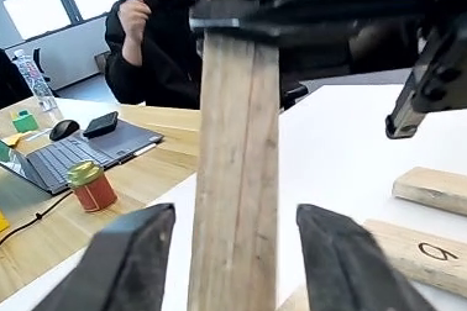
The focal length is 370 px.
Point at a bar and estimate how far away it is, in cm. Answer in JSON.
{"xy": [234, 211], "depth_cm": 11.4}
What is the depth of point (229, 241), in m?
0.112
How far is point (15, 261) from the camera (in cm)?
51.3
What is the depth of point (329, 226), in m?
0.082
